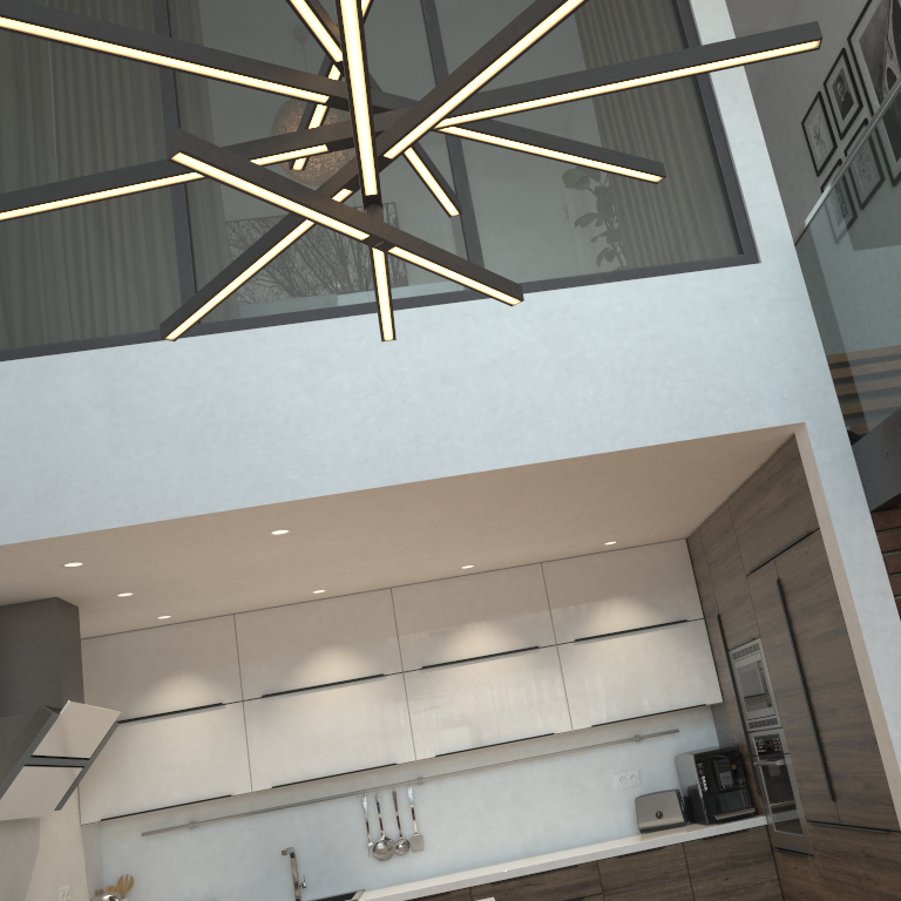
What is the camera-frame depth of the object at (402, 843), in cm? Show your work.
Edge pixels: (375, 793), (389, 860)
True span parallel to the image plane ≈ 37.2 cm
Span in the image = √((389 − 375)² + (860 − 793)²) = 68 px
Focal length ≈ 1040 px
Depth = focal length × true span ÷ span in the image = 1040 × 37.2 ÷ 68 = 568.9 cm
